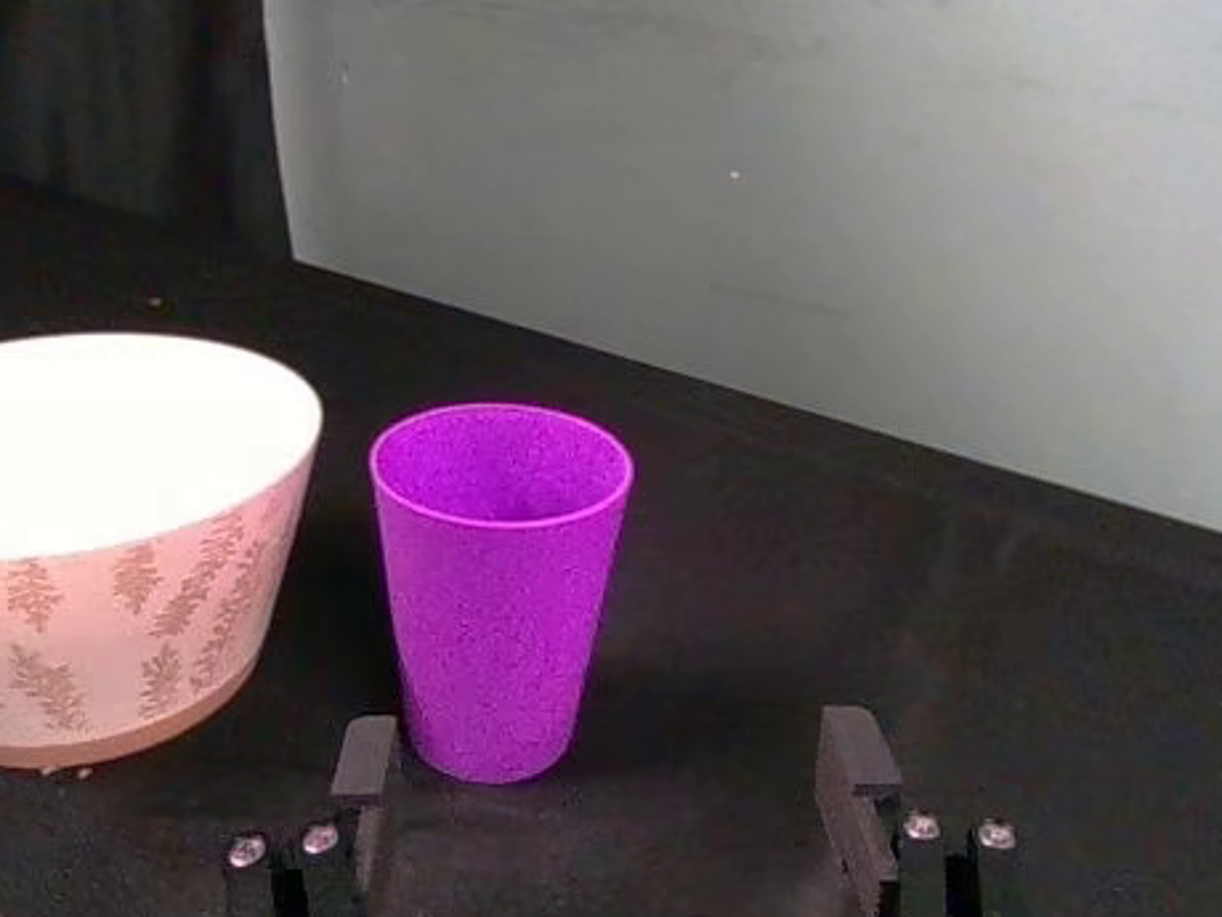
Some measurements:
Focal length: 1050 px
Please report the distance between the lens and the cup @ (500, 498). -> 28.8 centimeters.
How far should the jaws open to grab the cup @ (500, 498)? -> 5.1 centimeters.
